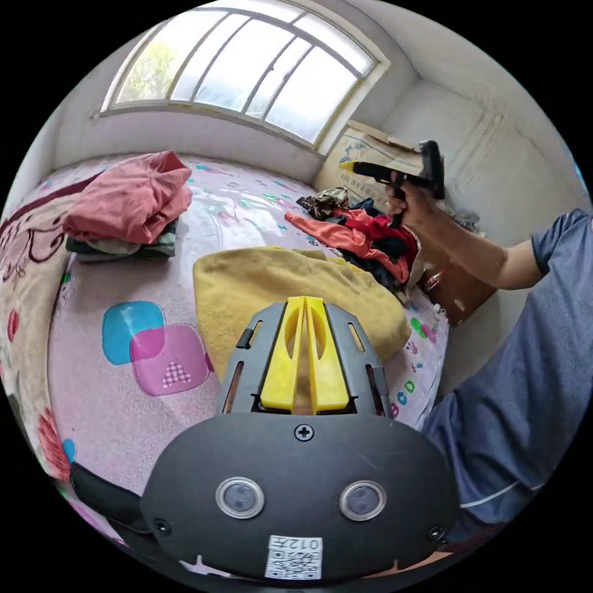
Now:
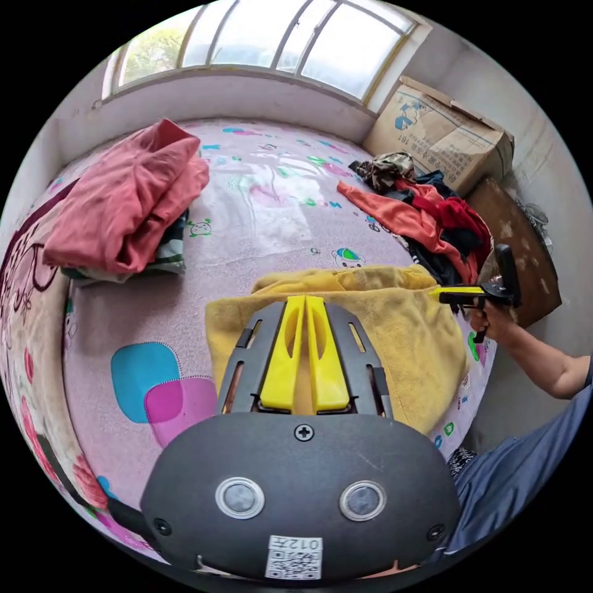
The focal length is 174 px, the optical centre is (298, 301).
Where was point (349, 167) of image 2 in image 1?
[297, 202]
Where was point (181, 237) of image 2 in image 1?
[174, 232]
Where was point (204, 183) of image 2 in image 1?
[188, 202]
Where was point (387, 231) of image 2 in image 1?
[324, 245]
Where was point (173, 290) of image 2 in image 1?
[163, 268]
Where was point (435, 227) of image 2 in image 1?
[364, 240]
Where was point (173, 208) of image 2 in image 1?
[172, 212]
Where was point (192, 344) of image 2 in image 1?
[176, 303]
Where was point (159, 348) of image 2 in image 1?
[148, 305]
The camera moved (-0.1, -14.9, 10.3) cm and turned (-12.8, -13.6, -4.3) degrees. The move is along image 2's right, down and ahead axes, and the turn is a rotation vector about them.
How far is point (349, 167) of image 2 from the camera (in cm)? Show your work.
Match in image 1: (297, 202)
Lens distortion: too large to triangulate
Depth ~ 77.6 cm
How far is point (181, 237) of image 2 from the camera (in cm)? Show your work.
Match in image 1: (174, 232)
Lens distortion: too large to triangulate
Depth ~ 24.1 cm
